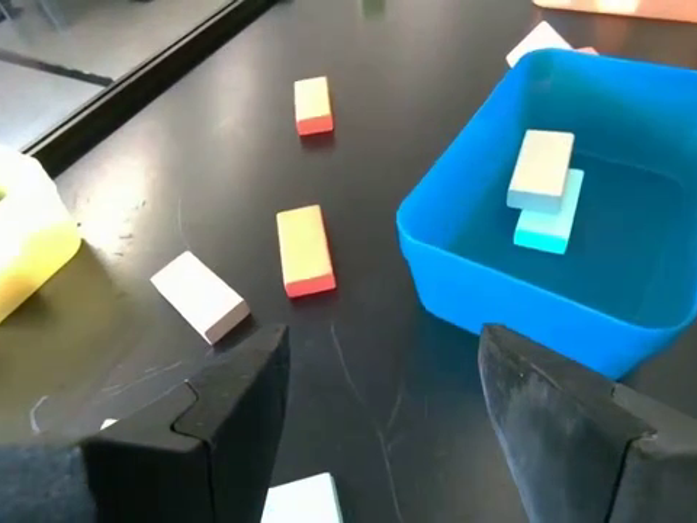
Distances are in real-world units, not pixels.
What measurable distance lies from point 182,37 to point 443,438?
1.617 ft

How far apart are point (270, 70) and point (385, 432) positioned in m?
0.37

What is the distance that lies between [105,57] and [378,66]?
2684 mm

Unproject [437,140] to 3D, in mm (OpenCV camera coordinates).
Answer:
(68, -92, 358)

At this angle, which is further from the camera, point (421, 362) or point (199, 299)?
point (199, 299)

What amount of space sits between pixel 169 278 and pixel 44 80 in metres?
2.85

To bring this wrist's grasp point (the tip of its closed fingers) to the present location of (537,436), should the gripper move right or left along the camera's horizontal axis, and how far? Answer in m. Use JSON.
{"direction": "right", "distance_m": 0.023}

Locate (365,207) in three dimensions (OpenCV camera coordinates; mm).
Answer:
(11, -37, 322)

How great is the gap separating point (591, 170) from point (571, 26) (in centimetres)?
21.3

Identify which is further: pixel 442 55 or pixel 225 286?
pixel 442 55

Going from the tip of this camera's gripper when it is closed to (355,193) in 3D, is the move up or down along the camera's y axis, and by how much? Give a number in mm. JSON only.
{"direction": "up", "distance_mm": 68}

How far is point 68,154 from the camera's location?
419mm

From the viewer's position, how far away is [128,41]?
2639 millimetres

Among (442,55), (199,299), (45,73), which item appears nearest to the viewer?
(199,299)

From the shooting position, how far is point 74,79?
2.44m

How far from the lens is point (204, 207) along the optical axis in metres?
0.35

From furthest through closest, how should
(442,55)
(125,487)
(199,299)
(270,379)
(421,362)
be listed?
1. (442,55)
2. (199,299)
3. (421,362)
4. (270,379)
5. (125,487)

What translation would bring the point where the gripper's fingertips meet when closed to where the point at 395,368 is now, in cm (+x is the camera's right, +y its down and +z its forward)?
(1.5, 3.5, 13.4)

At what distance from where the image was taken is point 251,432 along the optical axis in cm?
7.5

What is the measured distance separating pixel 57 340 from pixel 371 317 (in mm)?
194

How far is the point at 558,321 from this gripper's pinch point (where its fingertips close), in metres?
0.11

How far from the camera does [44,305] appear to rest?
1.006ft

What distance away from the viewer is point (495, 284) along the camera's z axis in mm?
198

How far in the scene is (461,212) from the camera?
0.28 metres

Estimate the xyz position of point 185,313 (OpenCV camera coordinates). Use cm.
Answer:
(-9.3, 2.9, 26.6)

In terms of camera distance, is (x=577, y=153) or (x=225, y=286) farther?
(x=577, y=153)

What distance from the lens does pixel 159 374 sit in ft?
0.86
